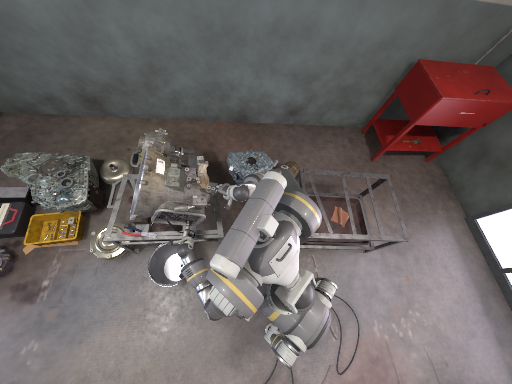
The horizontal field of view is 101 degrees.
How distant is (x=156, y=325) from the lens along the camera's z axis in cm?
145.7

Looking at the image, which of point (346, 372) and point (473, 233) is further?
point (473, 233)

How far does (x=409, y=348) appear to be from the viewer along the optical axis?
160.2 centimetres

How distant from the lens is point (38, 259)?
1533mm

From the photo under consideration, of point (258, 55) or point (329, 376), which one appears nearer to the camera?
point (329, 376)

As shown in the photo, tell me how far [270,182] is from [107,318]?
1577mm

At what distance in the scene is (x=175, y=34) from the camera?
1.526 meters

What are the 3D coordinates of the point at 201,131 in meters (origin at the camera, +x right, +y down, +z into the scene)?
(-0.571, -0.634, 2.225)

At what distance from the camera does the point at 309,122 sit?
2.436 metres

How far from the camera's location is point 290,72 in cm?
185.8

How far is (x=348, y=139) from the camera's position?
2.456 m

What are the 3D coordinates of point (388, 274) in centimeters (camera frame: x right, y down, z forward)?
(114.1, 71.0, 182.8)

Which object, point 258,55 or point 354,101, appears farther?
point 354,101

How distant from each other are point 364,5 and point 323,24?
0.274 metres

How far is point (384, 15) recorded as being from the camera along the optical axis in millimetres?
1513

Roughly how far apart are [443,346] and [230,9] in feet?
9.554

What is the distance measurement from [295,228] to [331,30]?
1.620 meters

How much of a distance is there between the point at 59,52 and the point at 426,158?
359.3 centimetres

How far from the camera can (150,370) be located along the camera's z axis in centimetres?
135.2

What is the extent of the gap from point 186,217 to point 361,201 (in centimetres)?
155.3

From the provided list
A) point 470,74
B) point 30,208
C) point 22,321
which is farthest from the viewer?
point 470,74

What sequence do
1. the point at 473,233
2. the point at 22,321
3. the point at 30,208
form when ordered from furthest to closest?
the point at 473,233
the point at 30,208
the point at 22,321

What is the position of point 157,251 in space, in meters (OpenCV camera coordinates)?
(-0.674, 0.407, 1.453)
